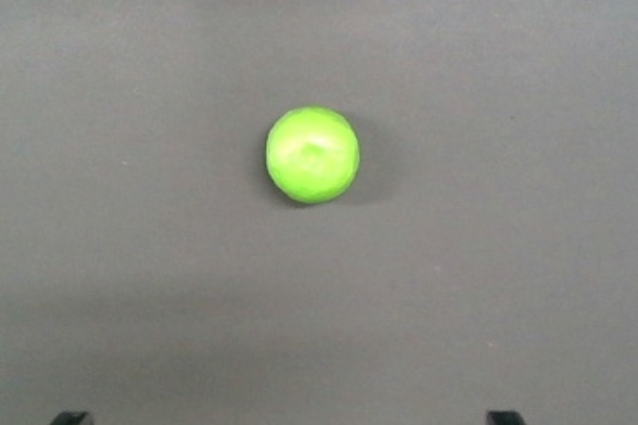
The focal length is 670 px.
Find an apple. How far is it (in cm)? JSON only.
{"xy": [313, 153], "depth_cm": 51.5}
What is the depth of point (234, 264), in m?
0.603
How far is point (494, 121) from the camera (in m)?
0.579
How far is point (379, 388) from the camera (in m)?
0.618
